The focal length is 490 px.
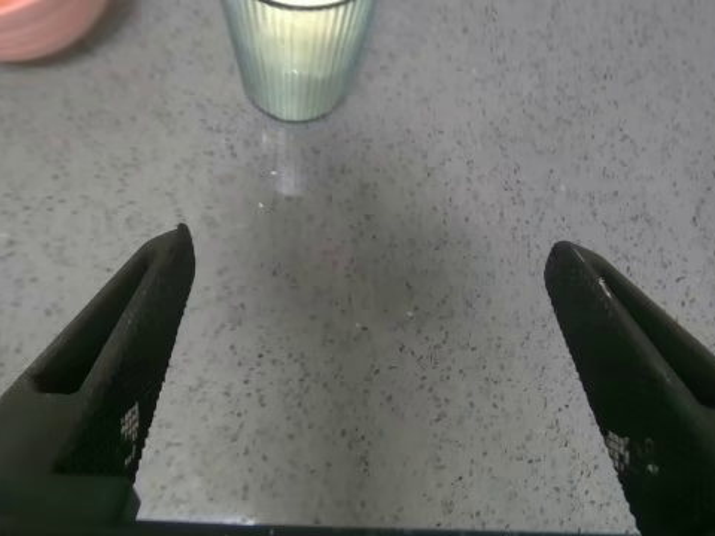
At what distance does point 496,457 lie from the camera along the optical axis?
0.910 ft

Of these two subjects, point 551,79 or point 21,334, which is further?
point 551,79

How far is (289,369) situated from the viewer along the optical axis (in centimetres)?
27.3

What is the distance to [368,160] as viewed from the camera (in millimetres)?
311

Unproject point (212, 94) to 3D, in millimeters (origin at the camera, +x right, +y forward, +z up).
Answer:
(-94, 306, 112)

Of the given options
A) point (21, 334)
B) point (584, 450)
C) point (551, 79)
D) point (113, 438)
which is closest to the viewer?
point (113, 438)

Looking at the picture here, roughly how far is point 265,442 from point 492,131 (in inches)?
9.55

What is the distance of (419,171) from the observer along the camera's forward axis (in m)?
0.31

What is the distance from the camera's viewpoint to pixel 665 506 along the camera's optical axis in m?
0.08

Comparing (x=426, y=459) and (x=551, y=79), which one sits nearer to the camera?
(x=426, y=459)

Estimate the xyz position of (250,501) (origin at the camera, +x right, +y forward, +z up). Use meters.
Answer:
(-0.057, 0.253, -0.125)

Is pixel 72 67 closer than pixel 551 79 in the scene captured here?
Yes

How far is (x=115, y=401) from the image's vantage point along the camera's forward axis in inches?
2.98

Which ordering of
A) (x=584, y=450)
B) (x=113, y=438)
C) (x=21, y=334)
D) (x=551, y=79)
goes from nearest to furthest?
(x=113, y=438) < (x=21, y=334) < (x=584, y=450) < (x=551, y=79)

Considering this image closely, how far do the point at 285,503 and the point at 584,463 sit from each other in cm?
17.2

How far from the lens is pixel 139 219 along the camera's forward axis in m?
0.28

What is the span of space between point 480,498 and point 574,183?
0.21 meters

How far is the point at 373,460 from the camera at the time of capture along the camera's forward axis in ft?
0.88

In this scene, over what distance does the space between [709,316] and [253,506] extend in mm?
302

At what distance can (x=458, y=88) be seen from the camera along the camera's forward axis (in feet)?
1.09

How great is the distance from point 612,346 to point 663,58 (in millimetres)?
360

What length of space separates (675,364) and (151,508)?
0.25 m

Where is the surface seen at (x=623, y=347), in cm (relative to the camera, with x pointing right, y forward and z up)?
(4.9, 9.1, -1.5)
